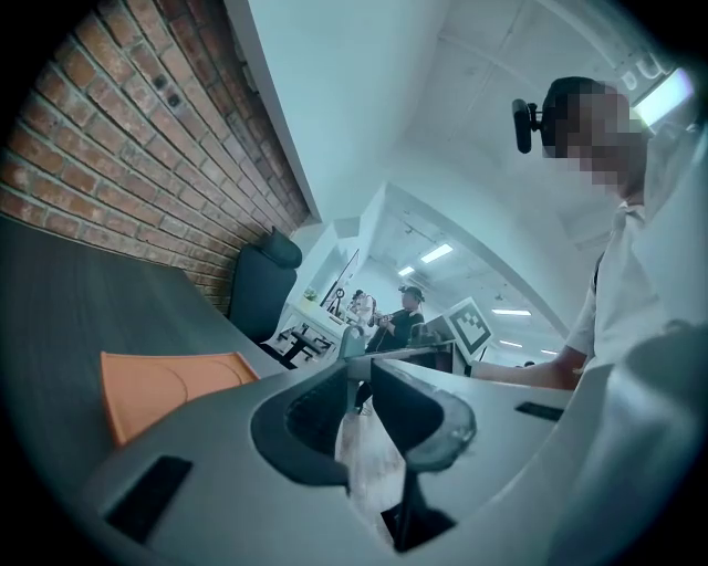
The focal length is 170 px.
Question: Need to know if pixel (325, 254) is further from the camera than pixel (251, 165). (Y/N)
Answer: Y.

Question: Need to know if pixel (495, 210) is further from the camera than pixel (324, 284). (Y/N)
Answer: N.

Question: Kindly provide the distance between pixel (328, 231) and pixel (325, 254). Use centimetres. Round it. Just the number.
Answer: 32

